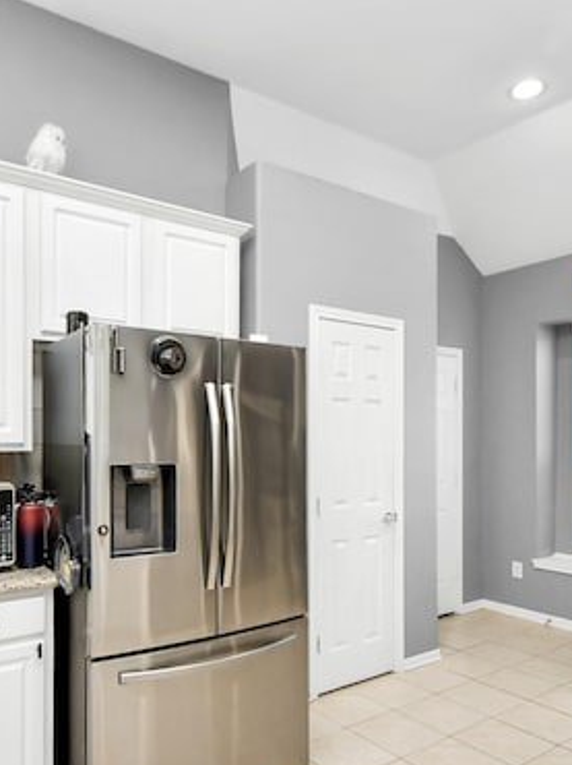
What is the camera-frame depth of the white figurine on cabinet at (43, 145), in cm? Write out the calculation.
Edge pixels: (48, 122), (48, 173)
Real size across the line of sight ≈ 22.2 cm
Size in pixels = 173 - 122 = 51 px
Focal length ≈ 580 px
Distance from the camera = focal length * real size / size in pixels = 580 * 22.2 / 51 = 252.5 cm
